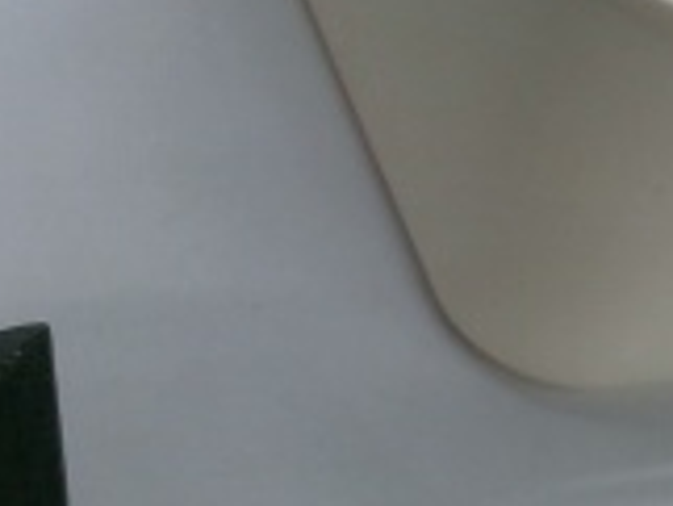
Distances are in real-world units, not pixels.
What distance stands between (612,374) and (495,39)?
0.259 ft

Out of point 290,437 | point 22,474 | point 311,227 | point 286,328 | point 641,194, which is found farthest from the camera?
point 311,227

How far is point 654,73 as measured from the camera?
145mm

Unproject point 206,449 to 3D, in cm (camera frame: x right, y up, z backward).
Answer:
(-2.5, -3.9, -17.5)

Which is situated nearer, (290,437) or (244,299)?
(290,437)

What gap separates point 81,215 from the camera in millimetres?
213

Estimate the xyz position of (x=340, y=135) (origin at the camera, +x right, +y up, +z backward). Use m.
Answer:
(0.001, 0.032, -0.258)

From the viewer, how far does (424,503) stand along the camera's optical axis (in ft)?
0.58

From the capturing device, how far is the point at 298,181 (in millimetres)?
239

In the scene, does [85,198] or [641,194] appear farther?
[85,198]

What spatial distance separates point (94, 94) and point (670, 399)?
167 millimetres

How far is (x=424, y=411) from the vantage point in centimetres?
19.4

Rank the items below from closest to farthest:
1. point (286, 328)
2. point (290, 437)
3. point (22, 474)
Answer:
point (22, 474)
point (290, 437)
point (286, 328)

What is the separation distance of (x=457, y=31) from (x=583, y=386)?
0.08 metres

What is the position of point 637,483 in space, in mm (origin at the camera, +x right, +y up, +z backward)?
(65, -50, -194)

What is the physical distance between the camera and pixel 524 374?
202 mm

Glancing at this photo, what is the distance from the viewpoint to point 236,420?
0.596 feet

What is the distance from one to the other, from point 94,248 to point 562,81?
0.358ft

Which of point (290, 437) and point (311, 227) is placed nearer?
point (290, 437)

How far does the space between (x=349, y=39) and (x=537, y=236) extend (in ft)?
0.34

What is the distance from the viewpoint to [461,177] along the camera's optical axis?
0.639ft

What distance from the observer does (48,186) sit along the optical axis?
0.22 meters

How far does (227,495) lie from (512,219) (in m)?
0.08
